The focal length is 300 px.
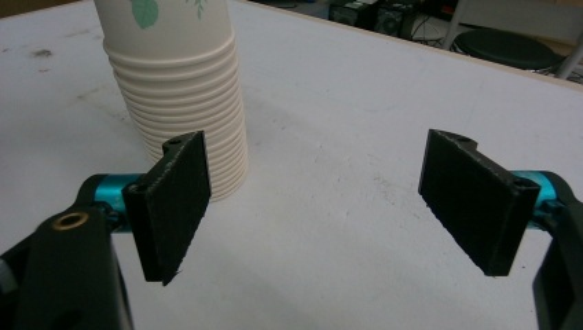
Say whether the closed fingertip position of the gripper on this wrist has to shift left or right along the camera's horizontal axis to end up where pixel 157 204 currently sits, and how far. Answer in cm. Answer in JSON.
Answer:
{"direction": "left", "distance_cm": 4.2}

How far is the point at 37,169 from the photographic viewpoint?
0.779ft

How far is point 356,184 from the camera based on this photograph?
23.6 cm

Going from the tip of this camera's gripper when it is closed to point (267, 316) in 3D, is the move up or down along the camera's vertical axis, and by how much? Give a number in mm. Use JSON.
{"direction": "down", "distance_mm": 77}

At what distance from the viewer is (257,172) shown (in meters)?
0.243

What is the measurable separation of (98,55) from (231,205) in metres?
0.321

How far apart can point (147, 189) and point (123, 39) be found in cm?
10.5

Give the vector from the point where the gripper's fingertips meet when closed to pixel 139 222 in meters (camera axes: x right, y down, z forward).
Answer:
(-0.045, 0.007, -0.042)

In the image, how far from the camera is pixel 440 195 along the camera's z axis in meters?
0.099

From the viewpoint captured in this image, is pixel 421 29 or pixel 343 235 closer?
pixel 343 235

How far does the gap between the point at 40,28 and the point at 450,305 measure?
0.623 meters

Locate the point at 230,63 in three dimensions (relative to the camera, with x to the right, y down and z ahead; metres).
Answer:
(-0.035, -0.057, 0.169)

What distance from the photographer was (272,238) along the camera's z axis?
19.9 centimetres

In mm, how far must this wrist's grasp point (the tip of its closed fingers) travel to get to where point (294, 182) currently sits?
125

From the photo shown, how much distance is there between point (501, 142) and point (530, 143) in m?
0.028

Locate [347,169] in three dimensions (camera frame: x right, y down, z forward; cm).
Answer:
(4.6, 0.4, 24.8)

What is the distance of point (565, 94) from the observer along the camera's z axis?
352 mm

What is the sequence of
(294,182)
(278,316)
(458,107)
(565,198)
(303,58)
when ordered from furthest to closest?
(303,58), (458,107), (294,182), (278,316), (565,198)

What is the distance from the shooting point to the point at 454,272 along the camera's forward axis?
0.608 feet

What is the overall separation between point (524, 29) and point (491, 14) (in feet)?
0.589

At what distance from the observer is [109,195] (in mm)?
80

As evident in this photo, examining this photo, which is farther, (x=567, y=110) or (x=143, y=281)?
(x=567, y=110)

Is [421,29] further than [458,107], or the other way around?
[421,29]

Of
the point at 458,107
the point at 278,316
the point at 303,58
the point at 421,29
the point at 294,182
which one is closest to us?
the point at 278,316

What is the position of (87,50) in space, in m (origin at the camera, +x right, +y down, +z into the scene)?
(-0.276, -0.155, 0.401)

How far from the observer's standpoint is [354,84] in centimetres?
35.3

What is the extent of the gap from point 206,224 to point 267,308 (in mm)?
71
